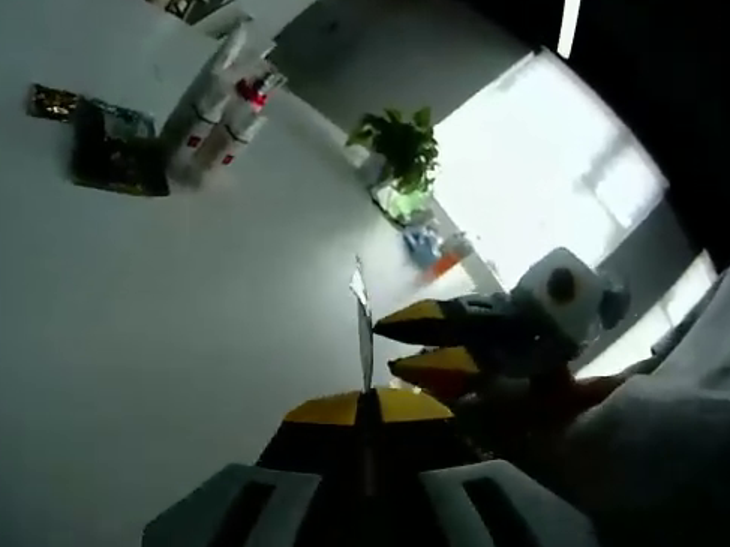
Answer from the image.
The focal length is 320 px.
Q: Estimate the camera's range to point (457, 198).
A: 2.49 m
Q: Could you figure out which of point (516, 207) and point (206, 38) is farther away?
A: point (516, 207)
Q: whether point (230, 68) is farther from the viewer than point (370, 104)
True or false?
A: false
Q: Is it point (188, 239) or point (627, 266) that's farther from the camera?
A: point (627, 266)
